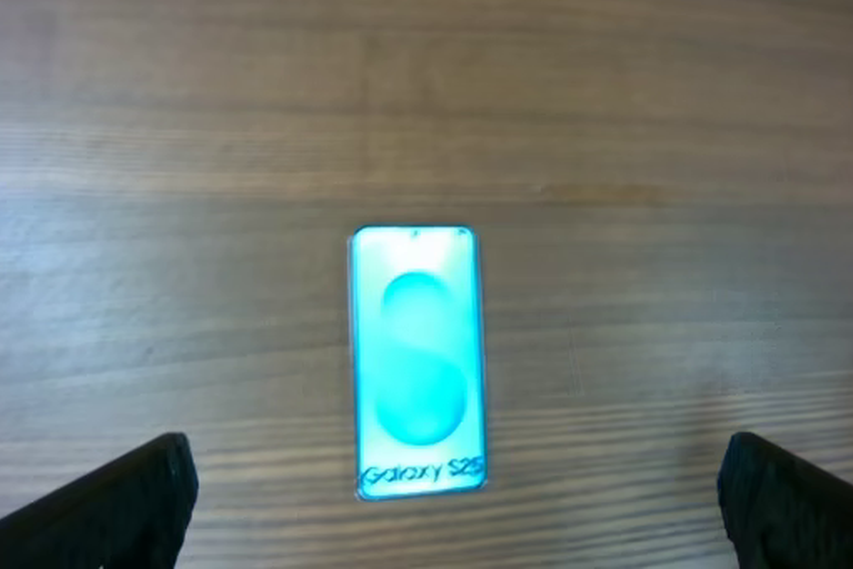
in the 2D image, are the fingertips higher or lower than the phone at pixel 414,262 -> lower
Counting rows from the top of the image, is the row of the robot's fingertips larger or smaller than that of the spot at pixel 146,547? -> smaller
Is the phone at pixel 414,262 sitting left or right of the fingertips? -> left
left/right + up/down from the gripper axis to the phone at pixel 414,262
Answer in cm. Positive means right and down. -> [-2.6, 5.6]
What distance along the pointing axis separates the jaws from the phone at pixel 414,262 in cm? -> 20.1
